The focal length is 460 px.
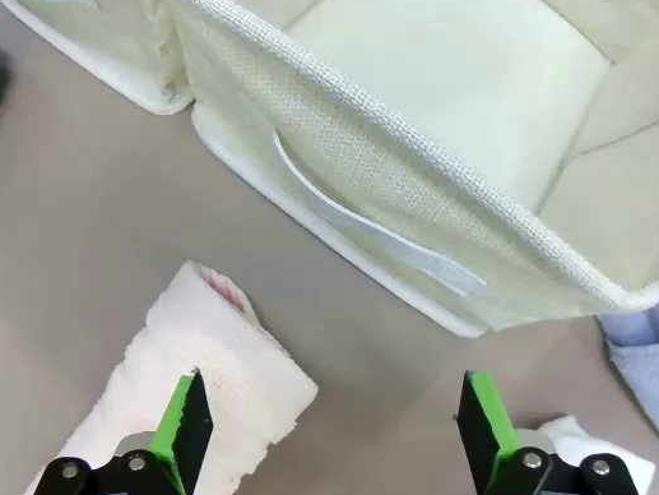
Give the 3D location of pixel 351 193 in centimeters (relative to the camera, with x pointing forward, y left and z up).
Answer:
(17.9, -0.8, 2.1)

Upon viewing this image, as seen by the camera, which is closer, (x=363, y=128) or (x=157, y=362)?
(x=363, y=128)

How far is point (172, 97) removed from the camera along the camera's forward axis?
25.6 centimetres

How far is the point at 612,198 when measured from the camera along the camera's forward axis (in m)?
0.20

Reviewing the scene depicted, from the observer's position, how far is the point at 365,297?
10.16 inches

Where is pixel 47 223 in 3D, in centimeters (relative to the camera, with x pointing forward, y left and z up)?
(24.0, 16.7, 1.5)

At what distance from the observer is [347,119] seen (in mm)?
135

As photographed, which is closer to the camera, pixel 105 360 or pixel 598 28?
pixel 105 360

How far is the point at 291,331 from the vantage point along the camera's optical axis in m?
0.25

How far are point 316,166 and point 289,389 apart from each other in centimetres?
9.1

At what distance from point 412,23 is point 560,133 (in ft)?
0.42

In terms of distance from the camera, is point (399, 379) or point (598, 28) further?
point (598, 28)

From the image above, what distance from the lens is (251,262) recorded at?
253 mm

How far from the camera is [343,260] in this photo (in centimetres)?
26.0

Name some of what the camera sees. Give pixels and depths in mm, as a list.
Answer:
- bins (337, 158): 161 mm

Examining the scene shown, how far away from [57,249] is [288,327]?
143 millimetres

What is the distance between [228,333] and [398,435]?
5.03 inches

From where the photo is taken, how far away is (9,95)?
249mm
